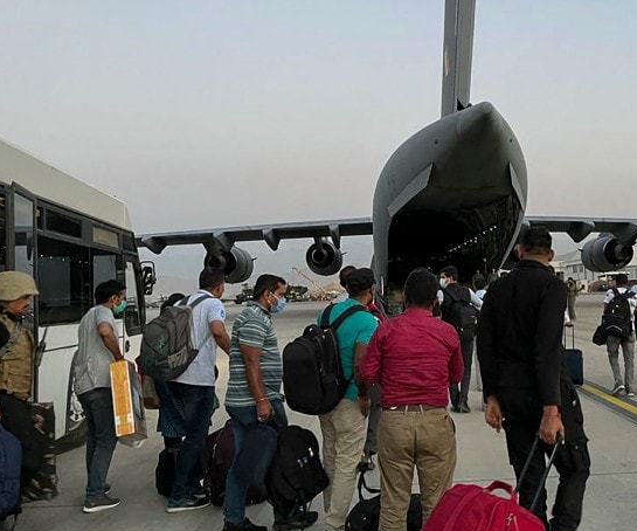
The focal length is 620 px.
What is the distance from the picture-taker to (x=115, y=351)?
176 inches

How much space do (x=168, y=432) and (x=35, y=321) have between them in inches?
50.9

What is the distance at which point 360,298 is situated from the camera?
3682mm

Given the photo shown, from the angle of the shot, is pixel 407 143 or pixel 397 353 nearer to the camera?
pixel 397 353

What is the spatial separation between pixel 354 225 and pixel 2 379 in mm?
22276

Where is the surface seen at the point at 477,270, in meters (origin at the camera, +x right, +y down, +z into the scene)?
(3.52, 0.12, 13.68)

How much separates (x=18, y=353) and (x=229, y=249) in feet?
65.7

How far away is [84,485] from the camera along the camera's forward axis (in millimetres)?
5027

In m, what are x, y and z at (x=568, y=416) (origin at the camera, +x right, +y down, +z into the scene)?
(1.23, 0.74, 3.02)

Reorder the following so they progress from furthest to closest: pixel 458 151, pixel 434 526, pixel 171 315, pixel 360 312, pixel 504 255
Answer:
pixel 504 255 > pixel 458 151 > pixel 171 315 > pixel 360 312 > pixel 434 526

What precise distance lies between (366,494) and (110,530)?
1.73 meters

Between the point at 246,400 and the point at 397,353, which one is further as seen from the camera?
the point at 246,400

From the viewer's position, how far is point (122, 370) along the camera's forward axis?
4.43 m

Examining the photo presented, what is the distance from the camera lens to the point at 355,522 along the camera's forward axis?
320 cm

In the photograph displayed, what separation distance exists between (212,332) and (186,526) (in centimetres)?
128

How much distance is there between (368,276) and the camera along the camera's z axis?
371 cm

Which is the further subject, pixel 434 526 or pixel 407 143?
pixel 407 143

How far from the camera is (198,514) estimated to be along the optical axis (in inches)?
167

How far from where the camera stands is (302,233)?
26.8 metres

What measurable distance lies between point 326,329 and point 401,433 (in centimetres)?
85

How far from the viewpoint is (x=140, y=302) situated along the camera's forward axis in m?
7.71

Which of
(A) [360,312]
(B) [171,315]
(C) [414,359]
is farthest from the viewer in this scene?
(B) [171,315]

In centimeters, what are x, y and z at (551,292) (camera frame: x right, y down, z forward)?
(113, 13, 298)
